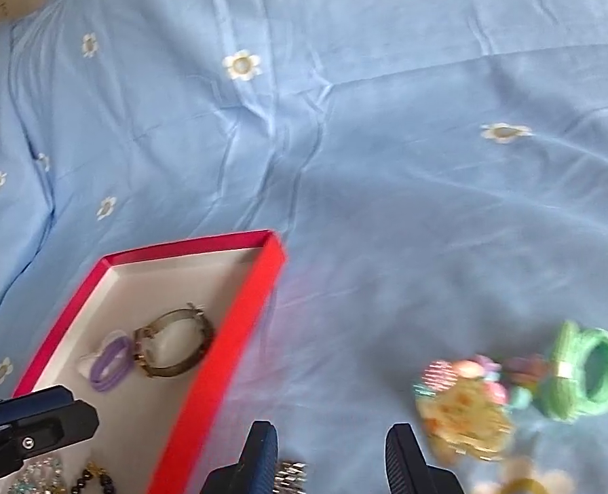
Estimate depth: point (290, 82). Tell me briefly.
The range from the camera to point (290, 82) is 48.7 centimetres.
I want the one farther from the camera, point (37, 420) or point (230, 136). Tell me briefly.
Measured from the camera, the farther of point (37, 420) and point (230, 136) is point (230, 136).
What is the depth value of point (157, 164)? Tell me briefly.
Point (157, 164) is at a depth of 59.2 centimetres.
